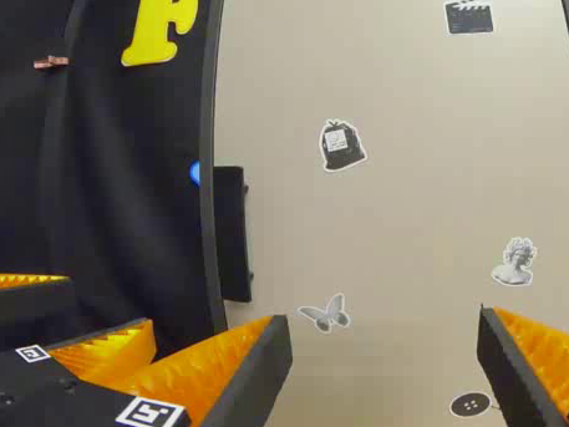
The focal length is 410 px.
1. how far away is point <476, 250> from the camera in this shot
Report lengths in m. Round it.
0.31 m
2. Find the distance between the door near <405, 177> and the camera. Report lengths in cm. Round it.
33 cm
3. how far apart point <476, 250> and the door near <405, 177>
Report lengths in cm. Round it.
10 cm
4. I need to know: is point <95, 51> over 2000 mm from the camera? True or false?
false
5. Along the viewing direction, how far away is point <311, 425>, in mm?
414 mm
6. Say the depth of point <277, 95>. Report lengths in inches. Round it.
15 in
